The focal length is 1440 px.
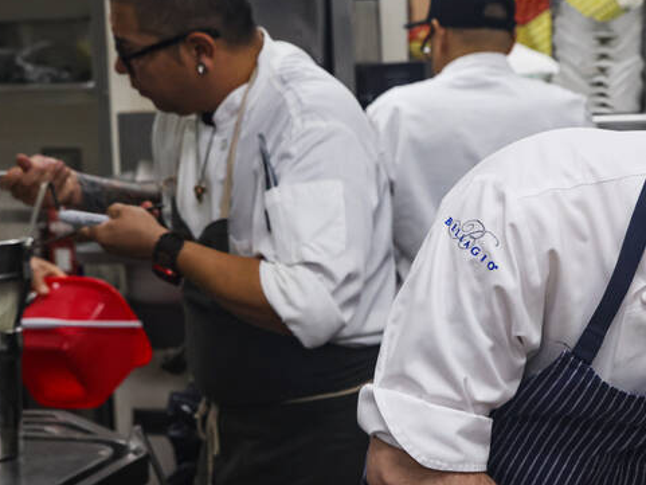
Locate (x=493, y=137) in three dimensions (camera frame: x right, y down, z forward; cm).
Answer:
(41, -25, 344)

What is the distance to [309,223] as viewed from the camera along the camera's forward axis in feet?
8.03

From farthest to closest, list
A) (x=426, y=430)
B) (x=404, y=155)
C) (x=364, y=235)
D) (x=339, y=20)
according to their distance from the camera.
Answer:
(x=339, y=20), (x=404, y=155), (x=364, y=235), (x=426, y=430)

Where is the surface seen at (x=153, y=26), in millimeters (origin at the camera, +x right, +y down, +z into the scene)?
(-295, -378, 2555)

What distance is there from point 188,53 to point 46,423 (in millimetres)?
768

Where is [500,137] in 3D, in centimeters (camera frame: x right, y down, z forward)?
(43, -25, 345)

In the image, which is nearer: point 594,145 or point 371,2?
point 594,145

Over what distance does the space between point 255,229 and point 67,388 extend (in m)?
0.46

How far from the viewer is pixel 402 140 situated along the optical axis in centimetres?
343

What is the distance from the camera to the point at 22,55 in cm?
467

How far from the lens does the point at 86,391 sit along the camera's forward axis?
2.67m

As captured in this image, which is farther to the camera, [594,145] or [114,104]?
[114,104]

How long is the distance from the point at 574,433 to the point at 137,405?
115 inches

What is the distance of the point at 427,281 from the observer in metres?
1.50

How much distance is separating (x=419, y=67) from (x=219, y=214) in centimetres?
167

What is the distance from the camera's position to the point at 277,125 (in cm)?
254

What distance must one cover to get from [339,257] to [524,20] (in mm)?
3996

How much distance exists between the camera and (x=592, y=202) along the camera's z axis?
1500 mm

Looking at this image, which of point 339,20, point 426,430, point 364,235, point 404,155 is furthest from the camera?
point 339,20

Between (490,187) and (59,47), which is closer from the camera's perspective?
(490,187)

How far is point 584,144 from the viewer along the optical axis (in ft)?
5.13

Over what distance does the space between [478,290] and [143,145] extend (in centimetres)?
292

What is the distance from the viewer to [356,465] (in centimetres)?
260
